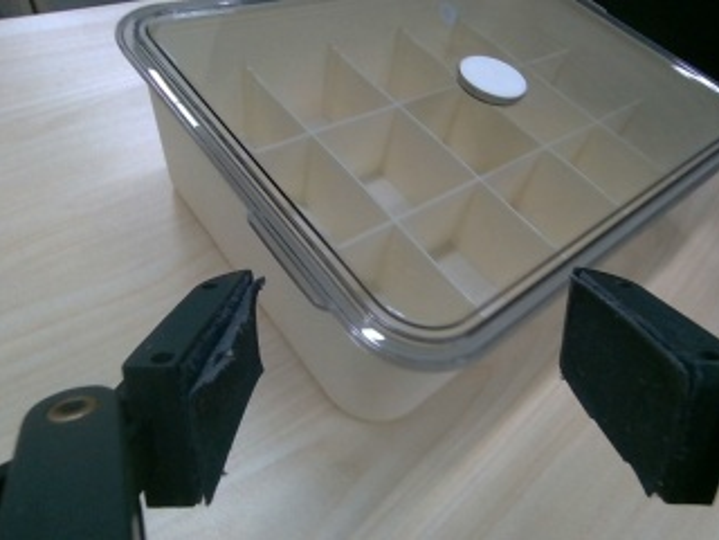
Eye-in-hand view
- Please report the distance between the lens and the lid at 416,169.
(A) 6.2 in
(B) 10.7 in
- B
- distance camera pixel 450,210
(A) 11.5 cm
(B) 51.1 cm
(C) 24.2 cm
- C
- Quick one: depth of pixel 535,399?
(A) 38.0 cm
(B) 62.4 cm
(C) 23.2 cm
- C
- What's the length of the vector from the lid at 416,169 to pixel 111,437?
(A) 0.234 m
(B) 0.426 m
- A
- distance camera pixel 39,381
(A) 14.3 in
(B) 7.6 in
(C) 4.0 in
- B
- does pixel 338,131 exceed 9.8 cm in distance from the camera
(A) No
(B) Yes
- B
